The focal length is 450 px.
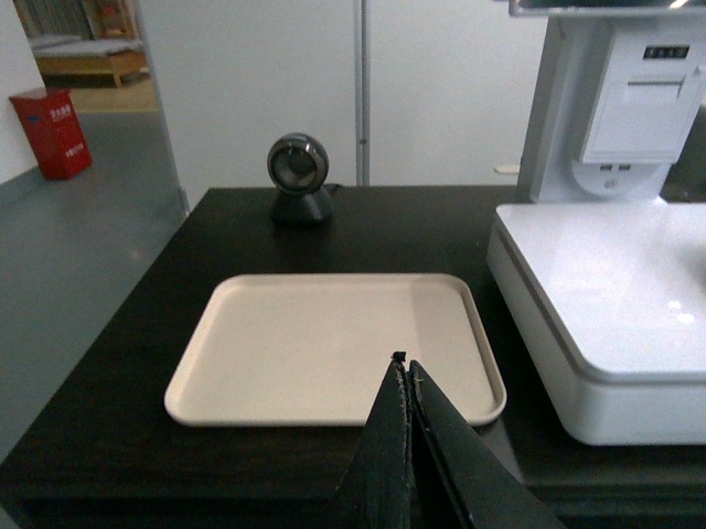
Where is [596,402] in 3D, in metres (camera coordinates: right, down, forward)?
(0.171, 0.095, 0.325)

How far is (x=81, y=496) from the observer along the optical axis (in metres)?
0.342

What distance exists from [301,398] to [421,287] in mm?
214

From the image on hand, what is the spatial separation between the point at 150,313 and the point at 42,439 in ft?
0.559

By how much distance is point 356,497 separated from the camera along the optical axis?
0.206 ft

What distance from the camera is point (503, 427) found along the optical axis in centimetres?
37.5

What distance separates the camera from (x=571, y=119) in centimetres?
56.0

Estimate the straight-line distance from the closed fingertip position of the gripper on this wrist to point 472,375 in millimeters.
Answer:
344

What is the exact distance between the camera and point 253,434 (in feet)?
1.231

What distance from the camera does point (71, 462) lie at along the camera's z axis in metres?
0.357

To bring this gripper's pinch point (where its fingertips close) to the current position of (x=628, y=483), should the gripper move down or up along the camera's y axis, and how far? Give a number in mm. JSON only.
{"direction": "down", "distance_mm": 136}

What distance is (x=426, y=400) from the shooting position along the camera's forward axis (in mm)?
84

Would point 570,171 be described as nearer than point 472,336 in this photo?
No

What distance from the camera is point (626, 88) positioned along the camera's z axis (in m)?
0.507

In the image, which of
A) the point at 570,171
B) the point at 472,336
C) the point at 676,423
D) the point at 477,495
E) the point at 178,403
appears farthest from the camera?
the point at 570,171

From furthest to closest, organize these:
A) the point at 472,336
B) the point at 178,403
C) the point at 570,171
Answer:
1. the point at 570,171
2. the point at 472,336
3. the point at 178,403

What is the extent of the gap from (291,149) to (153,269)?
0.254 m

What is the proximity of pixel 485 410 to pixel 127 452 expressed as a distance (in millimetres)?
302

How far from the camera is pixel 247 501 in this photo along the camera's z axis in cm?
34.0

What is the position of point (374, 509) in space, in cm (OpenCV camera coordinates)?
(0.1, 3.2, 6.1)

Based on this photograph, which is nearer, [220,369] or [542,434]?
[542,434]

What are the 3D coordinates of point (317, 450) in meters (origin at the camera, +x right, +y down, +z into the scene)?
(-0.038, 0.144, 0.362)

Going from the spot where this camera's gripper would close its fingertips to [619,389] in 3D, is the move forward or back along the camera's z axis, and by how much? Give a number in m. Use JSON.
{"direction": "forward", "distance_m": 0.219}

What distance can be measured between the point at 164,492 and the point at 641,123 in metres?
0.626

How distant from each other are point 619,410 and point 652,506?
9.2cm

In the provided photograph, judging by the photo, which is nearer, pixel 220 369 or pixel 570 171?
pixel 220 369

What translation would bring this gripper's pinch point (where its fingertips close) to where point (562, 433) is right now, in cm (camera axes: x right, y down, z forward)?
(15.6, 11.1, 26.9)
